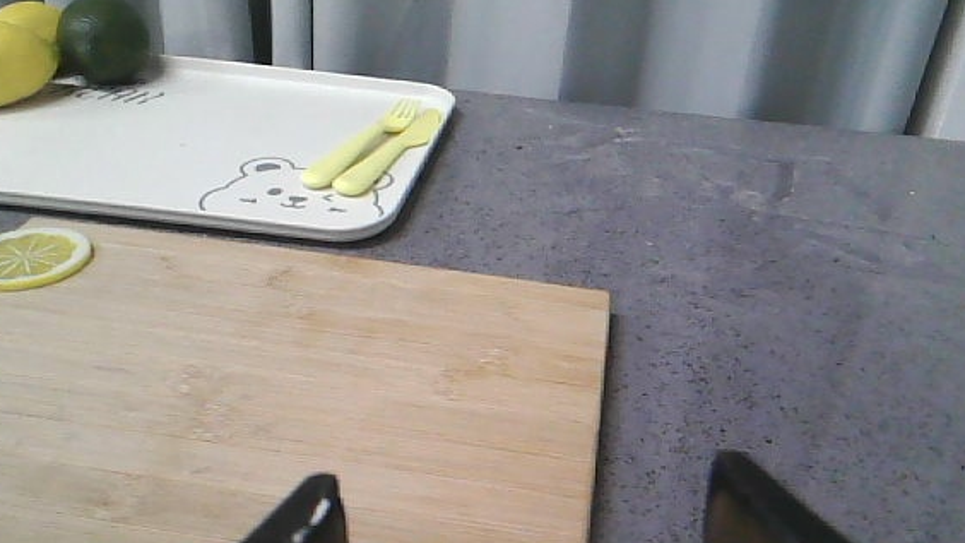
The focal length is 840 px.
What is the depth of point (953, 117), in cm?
69.7
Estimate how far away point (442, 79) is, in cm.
77.1
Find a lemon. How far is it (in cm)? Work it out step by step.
Location: (14, 59)
Opposite edges: (16, 26), (16, 100)
Size in pixels = 100 - 26 = 74 px
Actual size ≈ 5.2 cm
Depth = focal length × actual size / size in pixels = 840 × 5.2 / 74 = 59.0 cm
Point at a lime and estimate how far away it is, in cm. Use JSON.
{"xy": [101, 31], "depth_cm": 64.4}
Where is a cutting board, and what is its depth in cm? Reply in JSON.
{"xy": [163, 391], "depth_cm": 35.6}
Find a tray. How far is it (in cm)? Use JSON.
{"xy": [207, 144], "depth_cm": 59.8}
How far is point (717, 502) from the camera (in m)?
0.106
